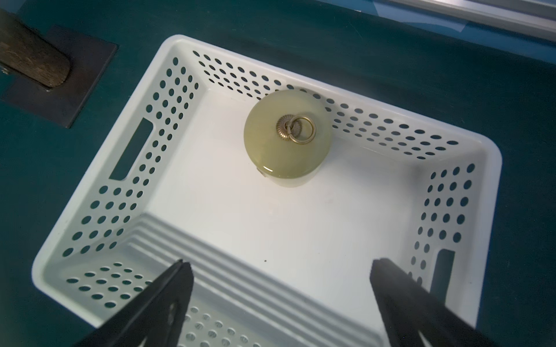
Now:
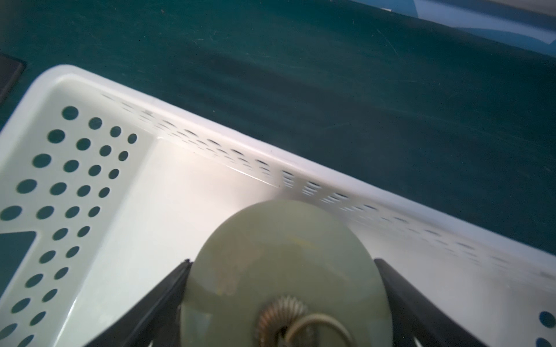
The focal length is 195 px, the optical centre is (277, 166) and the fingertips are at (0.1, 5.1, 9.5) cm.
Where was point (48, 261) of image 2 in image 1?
[155, 147]
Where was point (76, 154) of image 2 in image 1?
[174, 86]
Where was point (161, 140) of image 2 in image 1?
[210, 91]
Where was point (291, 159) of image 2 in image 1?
[294, 75]
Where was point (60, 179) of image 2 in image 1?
[166, 98]
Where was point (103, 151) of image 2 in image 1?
[183, 89]
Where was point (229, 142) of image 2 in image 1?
[262, 69]
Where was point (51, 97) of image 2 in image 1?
[170, 50]
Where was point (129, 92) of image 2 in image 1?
[211, 46]
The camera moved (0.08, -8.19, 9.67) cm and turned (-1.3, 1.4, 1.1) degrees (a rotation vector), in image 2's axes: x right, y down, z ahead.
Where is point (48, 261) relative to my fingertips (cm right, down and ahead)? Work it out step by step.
Match in image 1: (155, 147)
Lens distortion: small
With the camera's turn undone = (155, 147) rotated by (1.3, -1.4, -1.1) degrees = (148, 145)
Disparity in y = 145 − 261 = -116 px
Pixels from centre = 145 − 166 = -21 px
Depth = (focal length × move down − pixels from centre × move ahead) / disparity = (195 × (-8.19) − (-21) × 9.67) / (-116) = (-1597.05 − (-203.07)) / (-116) = -1393.98 / (-116) = 12.0 cm
Right of the camera ≈ -14.1 cm
Down from the camera ≈ 5.5 cm
From the fingertips = (right, down, depth) − fingertips = (-14.1, 5.5, 12.0) − (0.1, 5.1, 9.5) = (-14.2, 0.4, 2.5) cm
If I closed now, would that point be between the fingertips? no
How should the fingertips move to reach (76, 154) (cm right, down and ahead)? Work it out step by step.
Match in image 1: (174, 86)
Lens distortion: small
With the camera's turn undone = (174, 86) rotated by (1.3, -1.4, -1.1) degrees = (165, 82)
Disparity in x = 165 − 76 = 89 px
Pixels from centre = 165 − 277 = -112 px
Depth = (focal length × move right − pixels from centre × move ahead) / disparity = (195 × 0.08 − (-112) × 9.67) / 89 = (15.6 − (-1083.04)) / 89 = 1098.64 / 89 = 12.3 cm
Right of the camera = (x − centre x) × depth / focal length = (76 − 277) × 12.3 / 195 = -12.7 cm
Down from the camera = (y − centre y) × depth / focal length = (154 − 166) × 12.3 / 195 = -0.8 cm
From the fingertips = (right, down, depth) − fingertips = (-12.7, -0.8, 12.3) − (0.1, 5.1, 9.5) = (-12.8, -5.9, 2.8) cm
If I closed now, would that point be between the fingertips? no
